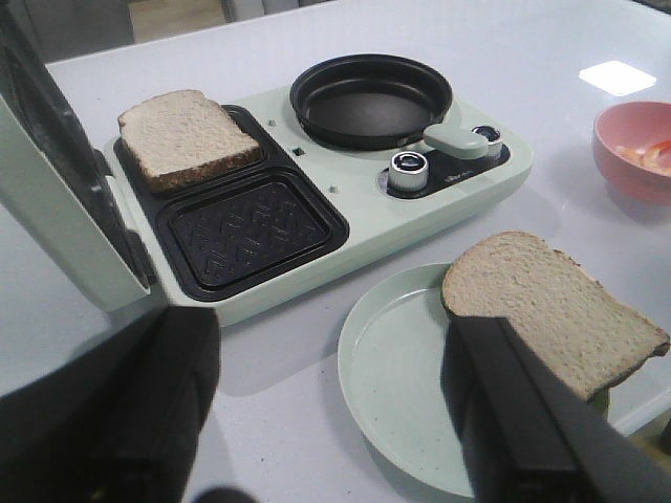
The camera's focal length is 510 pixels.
Which is more close to camera, the point at <646, 383> or the point at <426, 131>? Reply in plain English. Answer: Between the point at <646, 383> and the point at <426, 131>, the one that comes first in depth is the point at <646, 383>.
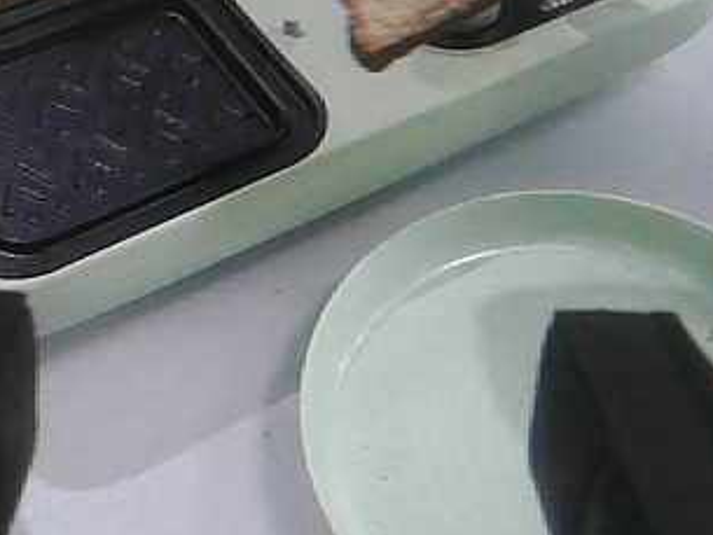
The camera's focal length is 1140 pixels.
Which is more close to camera, the point at <97, 188> or the point at <478, 188>? Reply in plain English. Answer: Between the point at <97, 188> and the point at <478, 188>, the one that comes first in depth is the point at <97, 188>.
